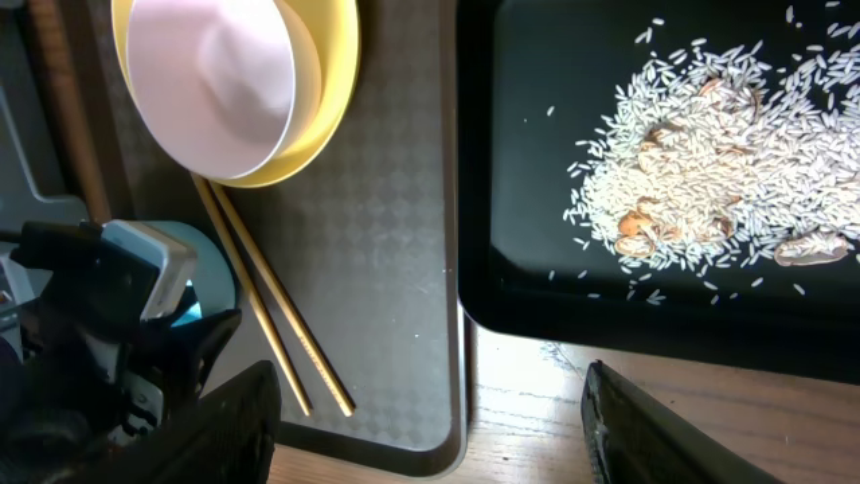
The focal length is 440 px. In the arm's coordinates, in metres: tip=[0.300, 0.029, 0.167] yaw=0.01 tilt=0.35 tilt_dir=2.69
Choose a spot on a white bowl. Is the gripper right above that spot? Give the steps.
White bowl: pixel (225, 78)
Going straight down, the gripper lands at: (522, 222)
Gap right in the picture ≈ -0.201 m
Gap up in the picture ≈ 0.084 m
Picture right, in the arm's axes = (cos(yaw), sin(yaw)) = (cos(0.01), sin(0.01)) = (1.000, 0.010)
Picture up, in the arm's axes = (-sin(yaw), cos(yaw)) = (-0.010, 1.000)
Move = gap right * picture right + gap up * picture up = -0.201 * (1.000, 0.010) + 0.084 * (-0.010, 1.000) = (-0.202, 0.082) m
New position = tip + move = (0.300, 0.029) + (-0.202, 0.082) = (0.098, 0.111) m
Distance to move = sqrt((-0.202)^2 + 0.082^2) = 0.218 m
Lined up (within 0.02 m)? 0.218 >= 0.02, so no
